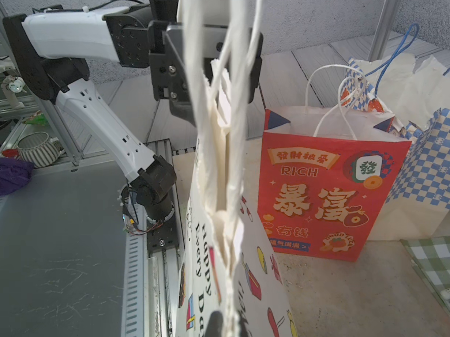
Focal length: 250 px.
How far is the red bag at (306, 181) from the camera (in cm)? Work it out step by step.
True size ≈ 20.2 cm
Opposite edges: (260, 177), (390, 189)
Size in the image = sqrt((390 - 260)^2 + (189 - 177)^2) = 131 px
Distance from the camera = focal length * true size / size in the image = 250 * 20.2 / 131 = 38.5 cm
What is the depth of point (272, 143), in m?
0.37
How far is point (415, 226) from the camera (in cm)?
48.9
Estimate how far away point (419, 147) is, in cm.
39.8
